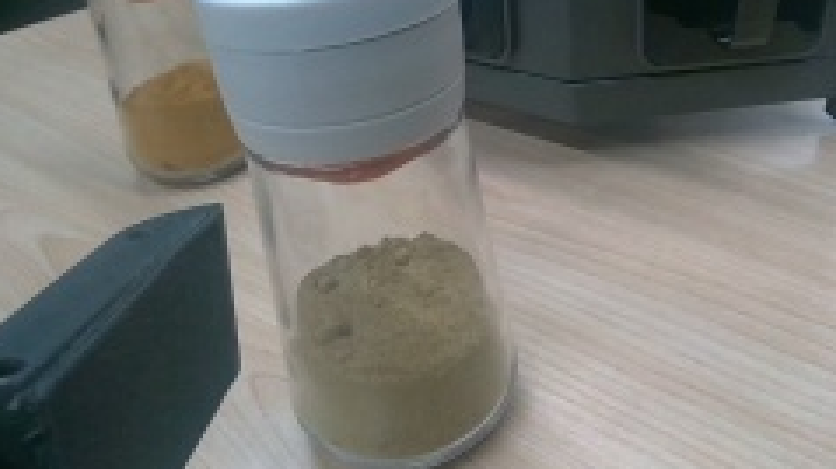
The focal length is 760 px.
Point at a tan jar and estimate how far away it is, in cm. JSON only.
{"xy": [362, 201], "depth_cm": 18.5}
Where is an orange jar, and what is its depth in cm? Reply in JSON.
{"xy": [145, 29], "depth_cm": 36.0}
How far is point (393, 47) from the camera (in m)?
0.166
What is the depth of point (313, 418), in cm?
22.4
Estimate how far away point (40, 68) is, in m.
0.592
